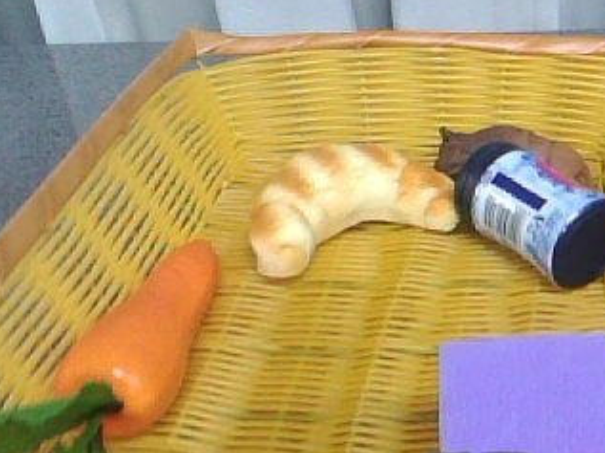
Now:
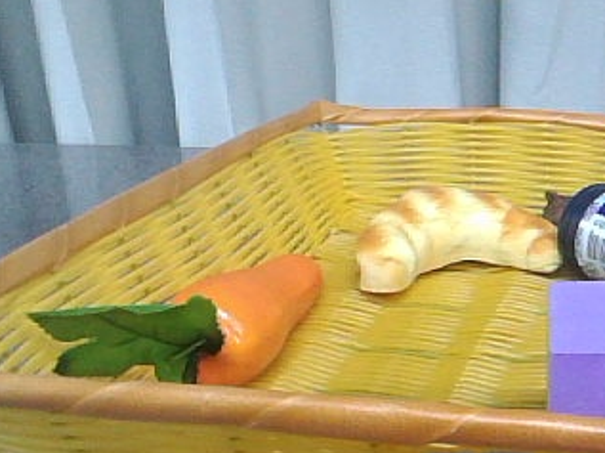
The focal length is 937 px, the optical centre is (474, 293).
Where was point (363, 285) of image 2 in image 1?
[261, 270]
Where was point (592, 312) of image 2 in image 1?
[482, 391]
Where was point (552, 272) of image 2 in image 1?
[451, 231]
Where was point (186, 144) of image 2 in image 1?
[52, 41]
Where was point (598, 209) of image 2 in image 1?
[492, 178]
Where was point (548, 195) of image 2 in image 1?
[443, 133]
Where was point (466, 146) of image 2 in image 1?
[356, 74]
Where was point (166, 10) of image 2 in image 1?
out of view
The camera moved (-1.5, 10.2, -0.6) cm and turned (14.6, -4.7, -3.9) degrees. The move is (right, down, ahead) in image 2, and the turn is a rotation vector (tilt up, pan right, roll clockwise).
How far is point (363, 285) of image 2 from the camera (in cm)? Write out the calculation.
Match in image 1: (261, 270)
Lens distortion: small
Corrected for the turn = (261, 270) rotated by (-14.6, 4.7, 3.9) degrees = (330, 499)
Disparity in y = 499 - 285 = 214 px
Pixels from centre = 499 - 293 = 206 px
Depth = (focal length * move down - pixels from centre * move ahead) / disparity = (937 * 10.2 - 206 * (-0.6)) / 214 = (9557.4 - (-123.6)) / 214 = 9681 / 214 = 45.2 cm
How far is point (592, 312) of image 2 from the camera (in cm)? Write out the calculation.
Match in image 1: (482, 391)
Lens distortion: small
Corrected for the turn = (482, 391) rotated by (-14.6, 4.7, 3.9) degrees = (547, 649)
Disparity in y = 649 - 312 = 337 px
Pixels from centre = 649 - 293 = 356 px
Depth = (focal length * move down - pixels from centre * move ahead) / disparity = (937 * 10.2 - 356 * (-0.6)) / 337 = (9557.4 - (-213.6)) / 337 = 9771 / 337 = 29.0 cm
